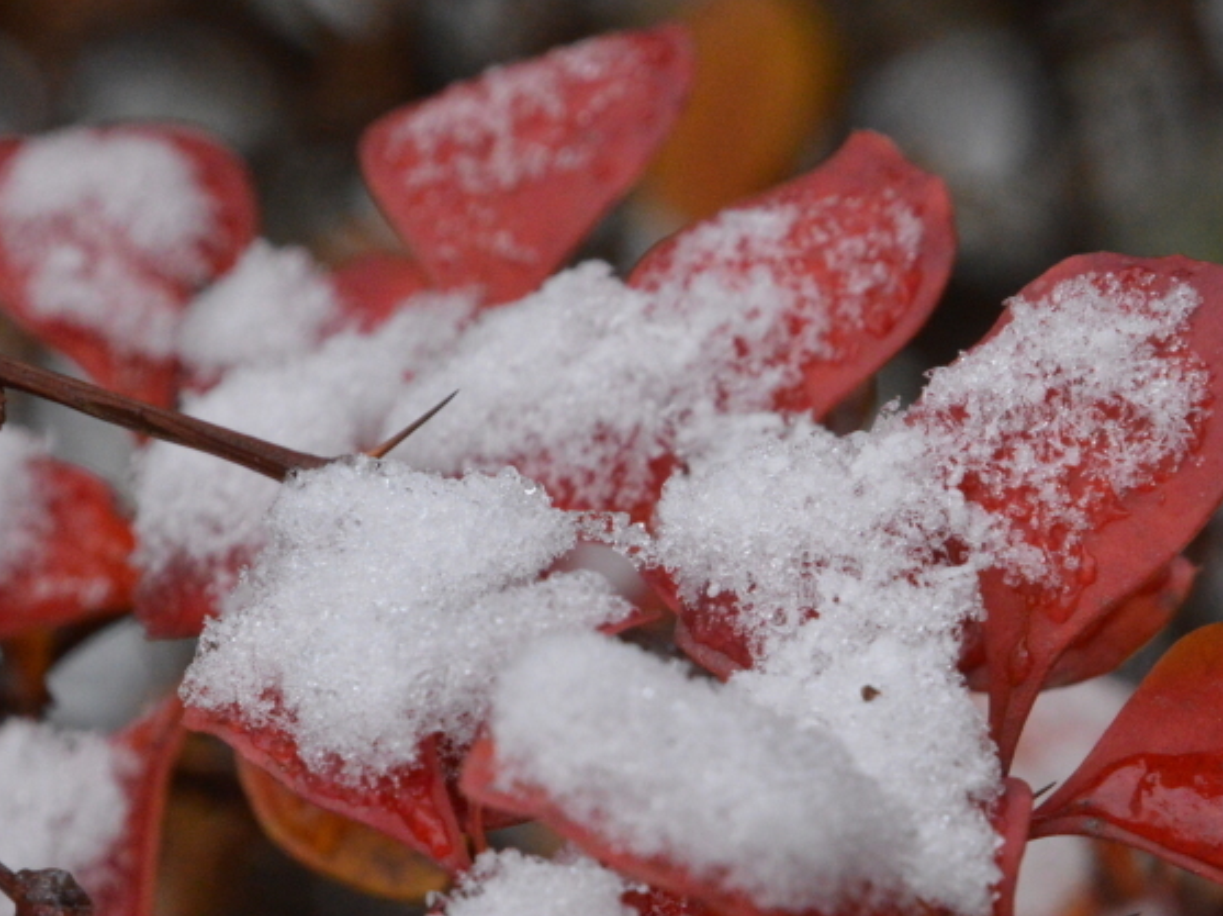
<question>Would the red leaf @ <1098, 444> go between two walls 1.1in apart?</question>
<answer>Yes</answer>
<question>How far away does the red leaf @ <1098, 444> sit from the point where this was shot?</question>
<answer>About 10.4cm.</answer>
